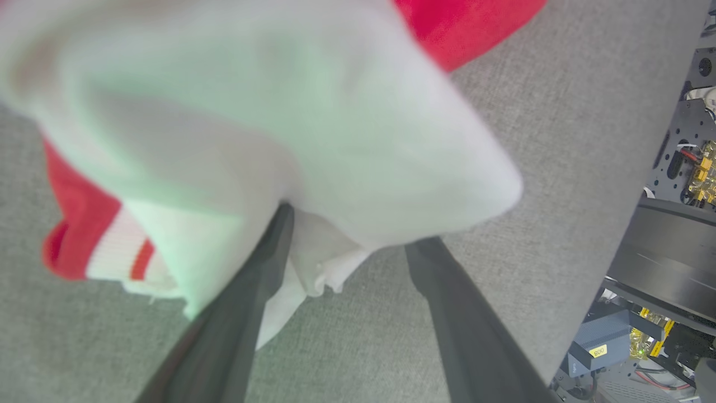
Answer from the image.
[request] How far back from the lens is the spot at pixel [631, 257] in cm? Digits only.
[reply] 28.8
[request] Estimate the distance between the camera and the spot at pixel [633, 271]. Give it in cm. Digits only.
[reply] 28.2
[request] What's the distance from my viewpoint to the spot at pixel [621, 259] in cm? Digits only.
[reply] 29.5
[request] Estimate the distance that separates the spot at pixel [631, 257] and the spot at pixel [621, 259]. Give it in cm. Digits only.
[reply] 1.0
